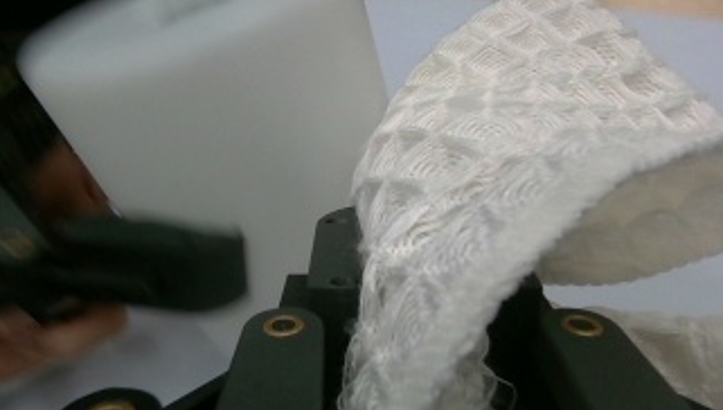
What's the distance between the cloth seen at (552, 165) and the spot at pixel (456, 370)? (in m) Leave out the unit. 0.033
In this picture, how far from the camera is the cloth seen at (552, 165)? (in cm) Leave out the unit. 7.2
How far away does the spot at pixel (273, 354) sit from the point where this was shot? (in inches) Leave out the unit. 2.6
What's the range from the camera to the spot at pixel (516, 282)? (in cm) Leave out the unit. 6.6
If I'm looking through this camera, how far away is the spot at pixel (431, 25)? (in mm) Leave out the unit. 463
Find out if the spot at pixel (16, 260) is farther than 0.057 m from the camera yes
